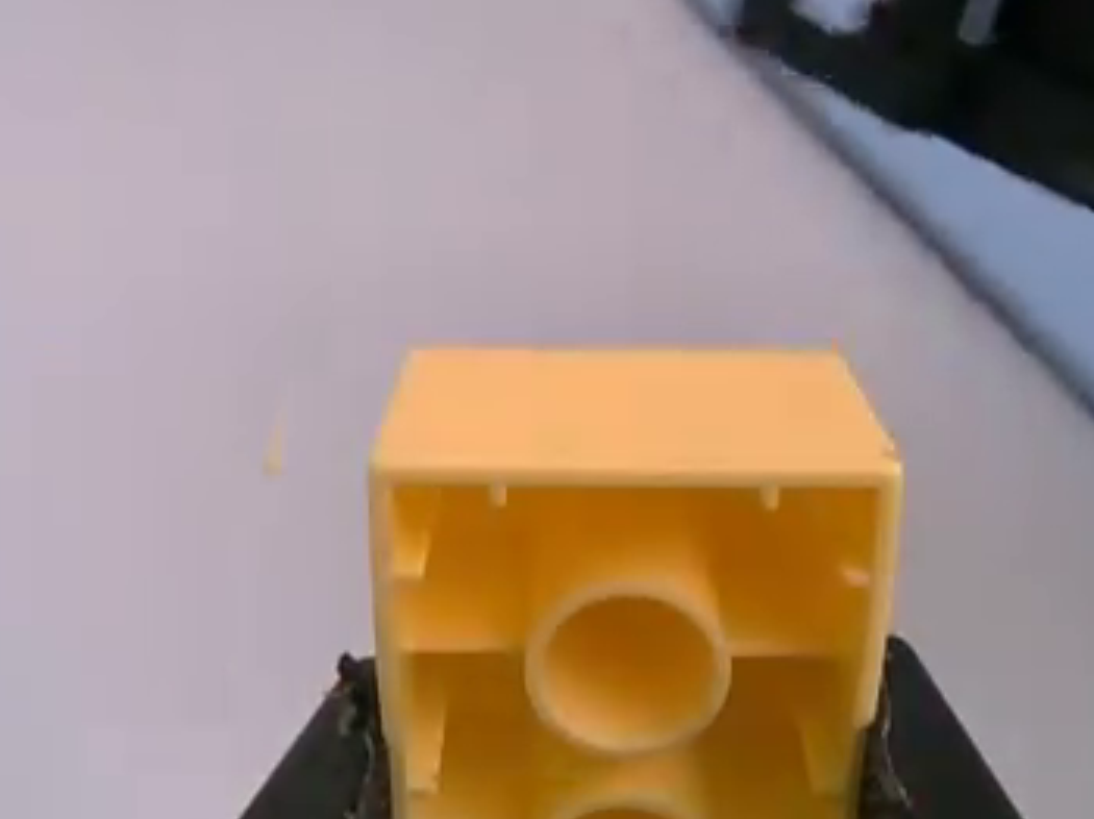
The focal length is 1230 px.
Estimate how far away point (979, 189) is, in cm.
59.2
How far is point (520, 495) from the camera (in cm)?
8.1
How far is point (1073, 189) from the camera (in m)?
0.232
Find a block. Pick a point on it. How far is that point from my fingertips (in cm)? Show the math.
Where the fingertips would meet: at (564, 729), depth ≈ 9.5 cm
Block: at (626, 683), depth ≈ 8.2 cm
Forward = object depth − fingertip depth = 8.2 − 9.5 = -1.3 cm
Right of the fingertips ≈ 0.4 cm
Down from the fingertips ≈ -0.8 cm
Straight-line distance = √(forward² + right² + down²) = √((-1.3)² + 0.4² + (-0.8)²) = 1.6 cm
